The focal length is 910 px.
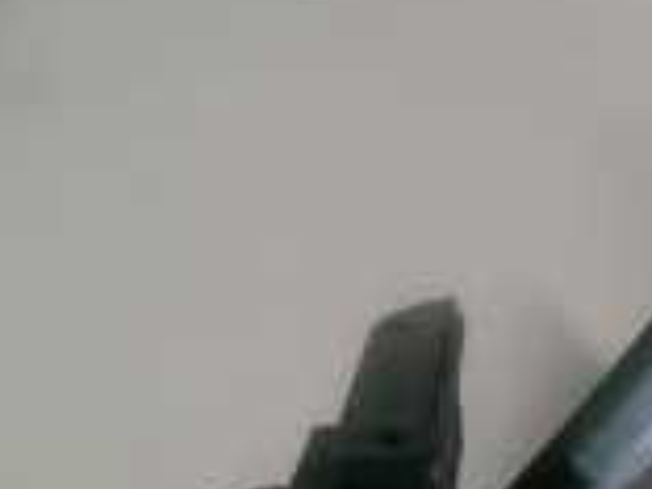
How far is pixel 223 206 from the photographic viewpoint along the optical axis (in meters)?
0.172

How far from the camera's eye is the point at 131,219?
0.182 metres

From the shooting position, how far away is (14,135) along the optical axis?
213 millimetres

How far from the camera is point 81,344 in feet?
0.555

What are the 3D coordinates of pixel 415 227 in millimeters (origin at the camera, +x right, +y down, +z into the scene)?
(15, -3, 149)

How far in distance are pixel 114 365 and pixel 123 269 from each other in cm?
2.0

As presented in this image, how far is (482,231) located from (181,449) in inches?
2.30

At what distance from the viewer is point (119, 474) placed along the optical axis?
14.9 cm

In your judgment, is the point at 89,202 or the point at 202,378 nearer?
the point at 202,378

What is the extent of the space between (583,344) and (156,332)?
0.075 metres

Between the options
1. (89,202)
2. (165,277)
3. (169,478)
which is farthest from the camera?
(89,202)

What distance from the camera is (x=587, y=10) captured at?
0.158 metres

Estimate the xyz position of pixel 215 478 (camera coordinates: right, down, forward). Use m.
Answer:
(-0.016, 0.036, 0.140)

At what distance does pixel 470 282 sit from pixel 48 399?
0.078 meters

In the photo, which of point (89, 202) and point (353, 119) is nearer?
point (353, 119)

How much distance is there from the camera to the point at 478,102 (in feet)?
0.519

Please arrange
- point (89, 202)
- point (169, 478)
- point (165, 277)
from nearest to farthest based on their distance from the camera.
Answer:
point (169, 478)
point (165, 277)
point (89, 202)

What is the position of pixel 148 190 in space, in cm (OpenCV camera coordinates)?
(-3.3, -1.0, 18.4)

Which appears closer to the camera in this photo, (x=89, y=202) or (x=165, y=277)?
(x=165, y=277)

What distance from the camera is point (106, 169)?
0.193 metres

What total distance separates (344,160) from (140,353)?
49mm

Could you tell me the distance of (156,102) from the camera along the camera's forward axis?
19.8 cm

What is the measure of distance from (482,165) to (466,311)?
0.090 ft
